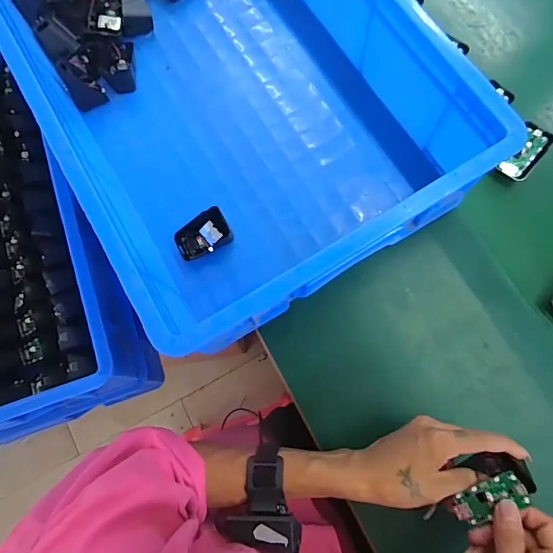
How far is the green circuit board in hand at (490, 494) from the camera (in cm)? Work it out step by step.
Edge pixels: (454, 514), (524, 486)
Real size ≈ 6.9 cm
Apparent size = √((524 − 454)² + (514 − 486)²) = 75 px
Focal length ≈ 410 px
Distance from the camera = focal length × real size / apparent size = 410 × 6.9 / 75 = 37.7 cm
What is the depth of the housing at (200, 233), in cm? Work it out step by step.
Edge pixels: (178, 249), (226, 222)
Real size ≈ 6.8 cm
Apparent size = √((226 − 178)² + (249 − 222)²) = 55 px
Distance from the camera = focal length × real size / apparent size = 410 × 6.8 / 55 = 50.7 cm
